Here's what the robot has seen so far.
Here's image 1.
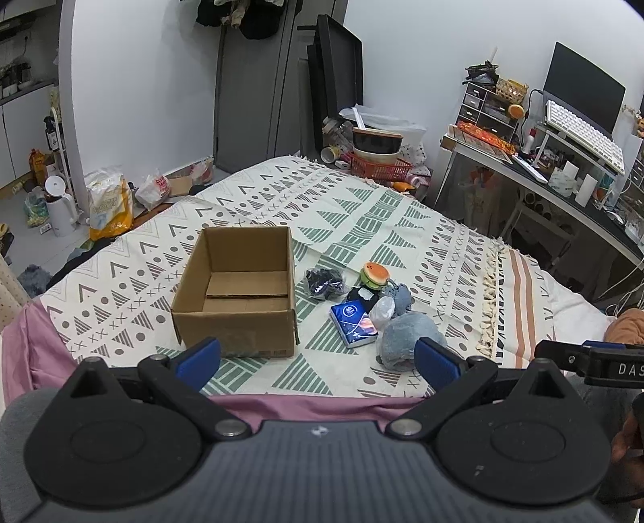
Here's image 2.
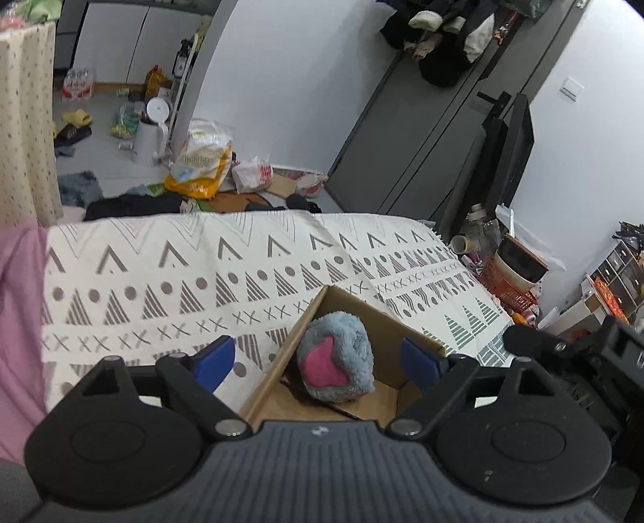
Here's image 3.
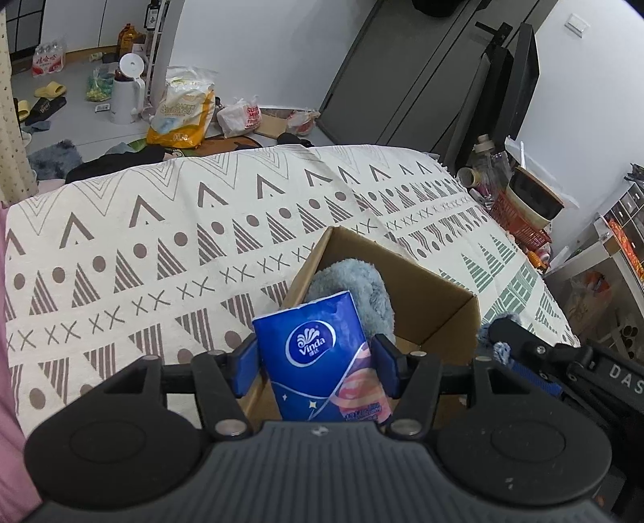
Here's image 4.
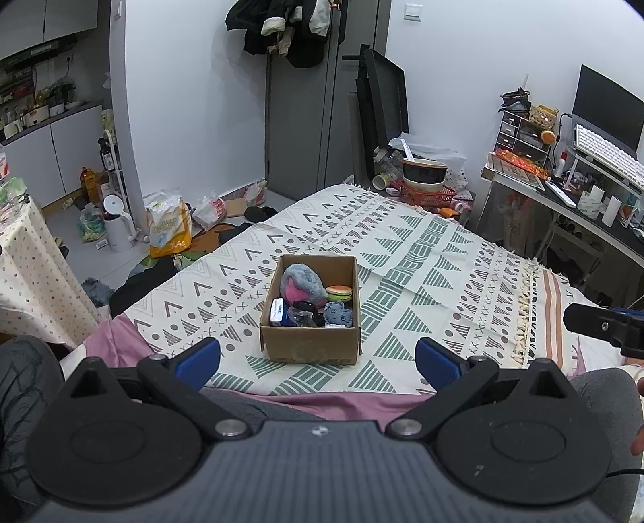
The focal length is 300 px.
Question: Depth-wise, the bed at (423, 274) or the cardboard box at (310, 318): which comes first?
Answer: cardboard box

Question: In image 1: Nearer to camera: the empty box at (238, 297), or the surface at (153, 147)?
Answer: empty box at (238, 297)

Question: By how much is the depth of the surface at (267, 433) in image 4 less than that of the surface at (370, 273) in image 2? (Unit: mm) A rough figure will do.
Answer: 469

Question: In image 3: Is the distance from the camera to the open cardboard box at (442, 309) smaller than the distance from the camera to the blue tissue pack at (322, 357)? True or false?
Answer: False

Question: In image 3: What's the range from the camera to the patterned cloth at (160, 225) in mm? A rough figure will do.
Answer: 284

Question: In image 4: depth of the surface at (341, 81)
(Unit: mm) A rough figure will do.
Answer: 1345

